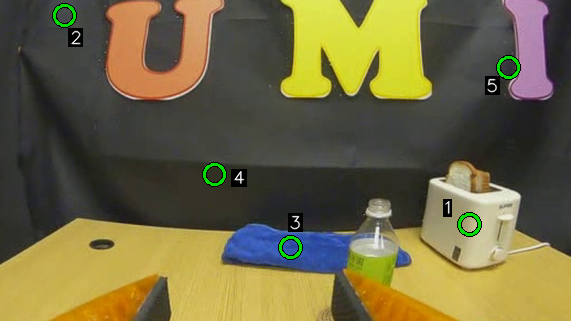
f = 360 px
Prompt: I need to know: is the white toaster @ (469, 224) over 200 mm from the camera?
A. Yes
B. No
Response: A. Yes

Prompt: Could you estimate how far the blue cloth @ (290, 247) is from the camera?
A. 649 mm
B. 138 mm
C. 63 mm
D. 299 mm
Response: A. 649 mm

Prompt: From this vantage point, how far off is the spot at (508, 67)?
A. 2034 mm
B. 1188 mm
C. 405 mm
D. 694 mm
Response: D. 694 mm

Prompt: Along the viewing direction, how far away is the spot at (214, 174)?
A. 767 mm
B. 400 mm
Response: A. 767 mm

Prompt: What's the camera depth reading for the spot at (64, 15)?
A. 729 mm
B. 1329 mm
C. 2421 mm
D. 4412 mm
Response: A. 729 mm

